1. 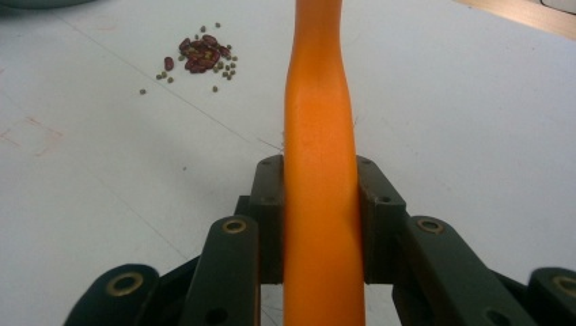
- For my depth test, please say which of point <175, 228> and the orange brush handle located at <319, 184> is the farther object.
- point <175, 228>
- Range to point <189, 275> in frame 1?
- 67 mm
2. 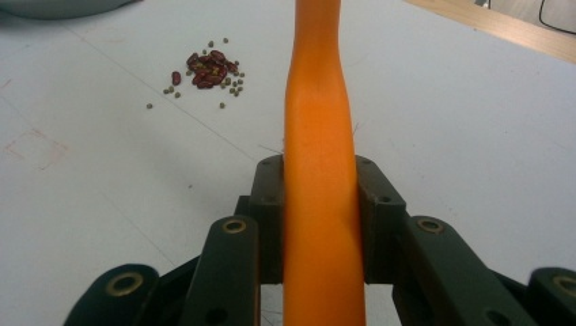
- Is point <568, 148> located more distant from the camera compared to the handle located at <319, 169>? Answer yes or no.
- yes
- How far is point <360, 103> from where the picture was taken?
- 269 mm
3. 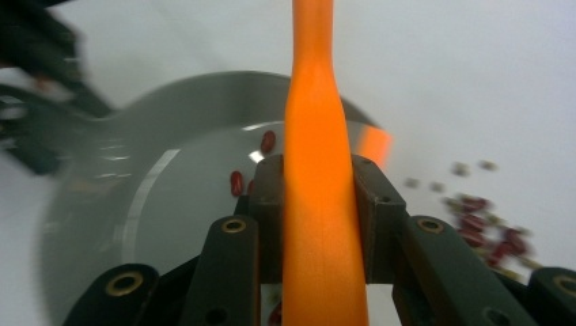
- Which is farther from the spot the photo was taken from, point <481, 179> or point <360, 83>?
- point <360, 83>
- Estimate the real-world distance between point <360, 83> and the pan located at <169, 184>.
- 151 mm
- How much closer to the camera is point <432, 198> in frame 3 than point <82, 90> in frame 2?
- 102 mm
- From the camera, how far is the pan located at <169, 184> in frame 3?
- 189 mm
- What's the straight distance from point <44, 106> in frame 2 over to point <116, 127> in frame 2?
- 72 mm
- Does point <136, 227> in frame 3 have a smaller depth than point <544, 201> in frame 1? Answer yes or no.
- yes
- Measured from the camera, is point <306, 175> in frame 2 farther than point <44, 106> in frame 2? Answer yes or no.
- no
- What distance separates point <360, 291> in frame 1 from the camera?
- 79 mm
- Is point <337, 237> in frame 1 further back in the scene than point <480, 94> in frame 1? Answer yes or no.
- no
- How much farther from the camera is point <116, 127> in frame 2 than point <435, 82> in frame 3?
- 34 mm
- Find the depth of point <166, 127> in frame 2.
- 247 mm
